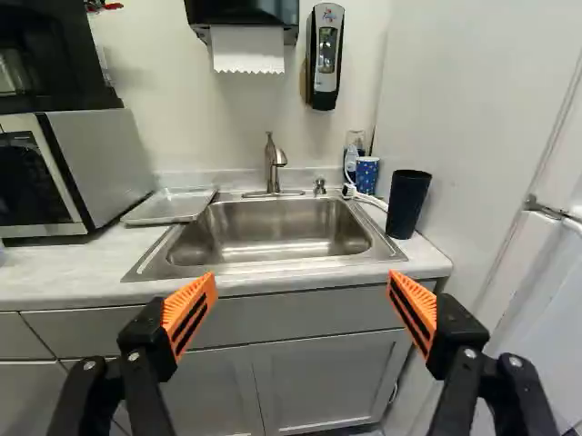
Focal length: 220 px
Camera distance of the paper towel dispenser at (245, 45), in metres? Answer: About 0.613 m from the camera.
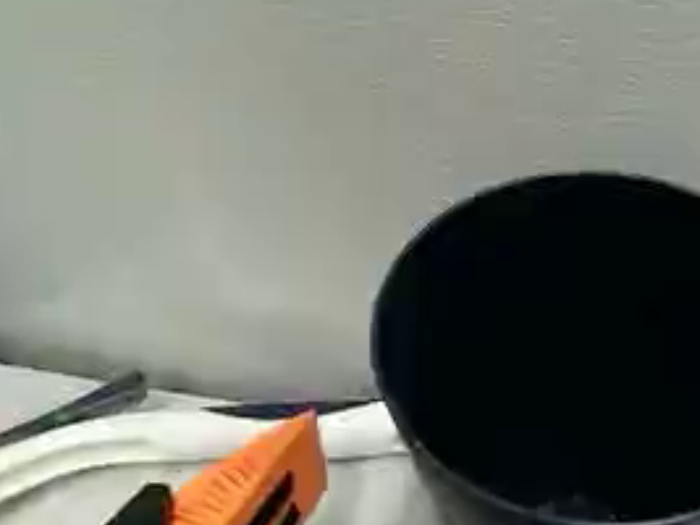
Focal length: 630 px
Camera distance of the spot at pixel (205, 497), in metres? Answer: About 0.154 m from the camera.
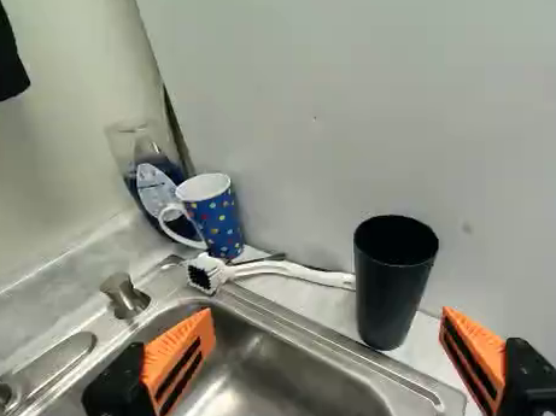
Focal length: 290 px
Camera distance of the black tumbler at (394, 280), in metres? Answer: About 0.267 m from the camera.
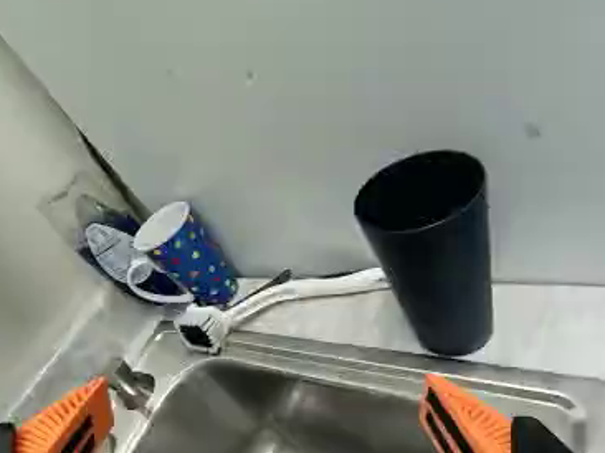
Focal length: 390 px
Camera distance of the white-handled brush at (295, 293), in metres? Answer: About 0.497 m from the camera.
